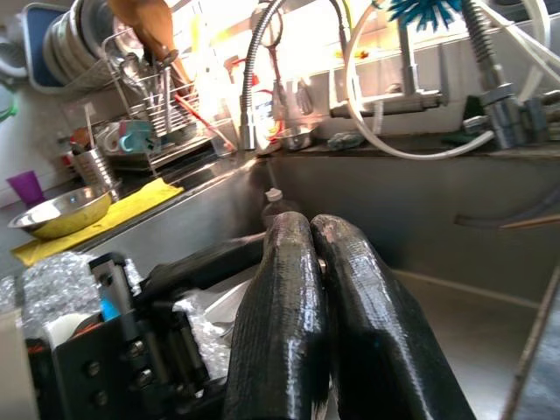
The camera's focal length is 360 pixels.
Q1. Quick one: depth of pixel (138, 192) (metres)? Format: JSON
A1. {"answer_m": 0.708}

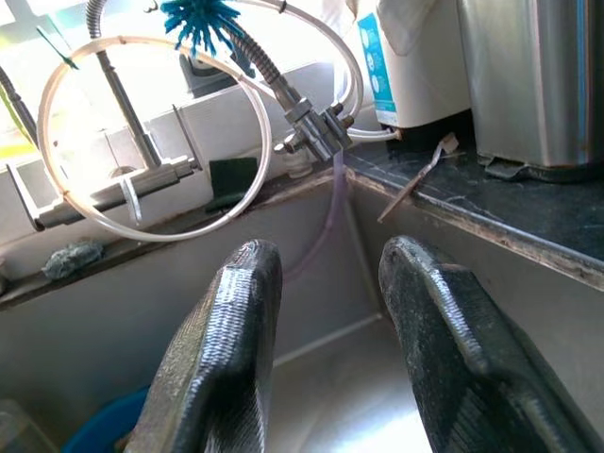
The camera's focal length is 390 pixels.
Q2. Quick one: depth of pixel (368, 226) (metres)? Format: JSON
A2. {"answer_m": 0.437}

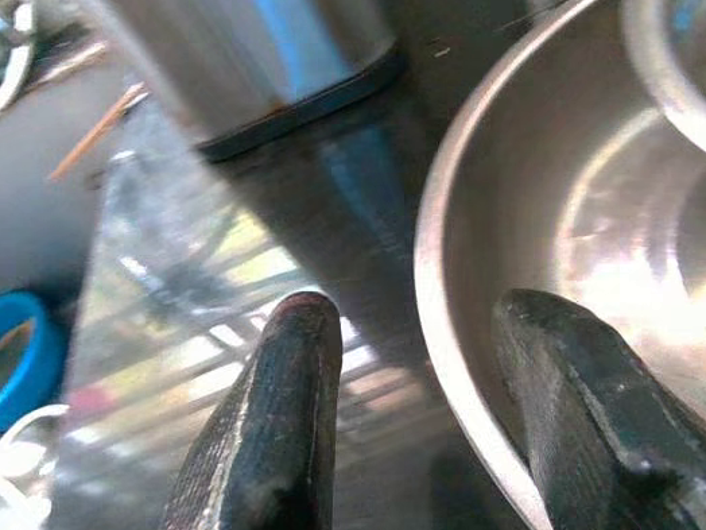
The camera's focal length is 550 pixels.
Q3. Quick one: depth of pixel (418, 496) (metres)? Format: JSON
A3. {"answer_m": 0.130}

